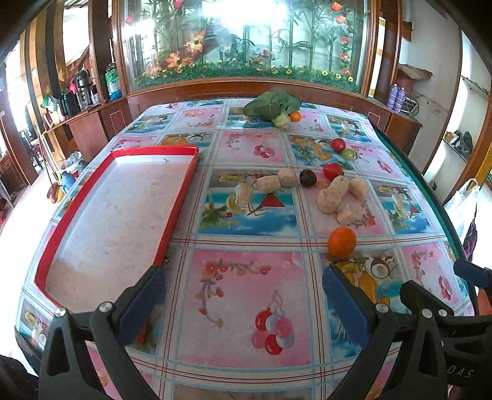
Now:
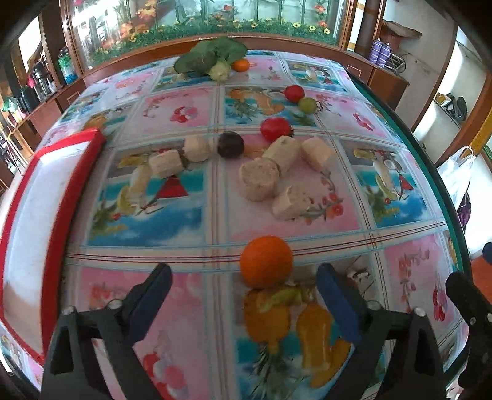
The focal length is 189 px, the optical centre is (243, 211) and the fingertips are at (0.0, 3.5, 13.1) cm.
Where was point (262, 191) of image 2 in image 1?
[333, 206]
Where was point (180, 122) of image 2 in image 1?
[263, 157]
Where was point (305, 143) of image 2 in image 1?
[352, 180]
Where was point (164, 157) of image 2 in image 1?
[267, 179]
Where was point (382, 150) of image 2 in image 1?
[398, 186]
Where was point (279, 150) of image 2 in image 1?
[339, 183]
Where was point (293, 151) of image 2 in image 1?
[346, 185]
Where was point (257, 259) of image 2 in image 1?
[341, 238]
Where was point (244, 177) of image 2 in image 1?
[324, 197]
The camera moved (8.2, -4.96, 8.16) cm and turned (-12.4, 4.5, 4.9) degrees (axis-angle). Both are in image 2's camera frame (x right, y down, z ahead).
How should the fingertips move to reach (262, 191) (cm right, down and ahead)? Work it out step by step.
In image 1: (333, 206)
Lens distortion: too large to triangulate
Depth by eye ≈ 14.6 cm
Right of the camera = (x − centre x) × depth ÷ focal length = (262 − 243) × 14.6 ÷ 189 = 1.5 cm
Down from the camera = (y − centre y) × depth ÷ focal length = (191 − 211) × 14.6 ÷ 189 = -1.5 cm
From the fingertips = (right, down, depth) − fingertips = (1.5, -1.5, 14.6) − (0.0, 3.5, 13.1) = (1.5, -5.0, 1.5) cm
Between the fingers? no
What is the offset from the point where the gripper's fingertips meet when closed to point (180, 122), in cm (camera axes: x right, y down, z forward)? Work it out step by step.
In image 1: (263, 157)
Lens distortion: too large to triangulate
Depth by eye ≈ 21.8 cm
Right of the camera ≈ -8.3 cm
Down from the camera ≈ -11.8 cm
From the fingertips = (right, down, depth) − fingertips = (-8.3, -11.8, 21.8) − (0.0, 3.5, 13.1) = (-8.3, -15.3, 8.7) cm
Between the fingers? no
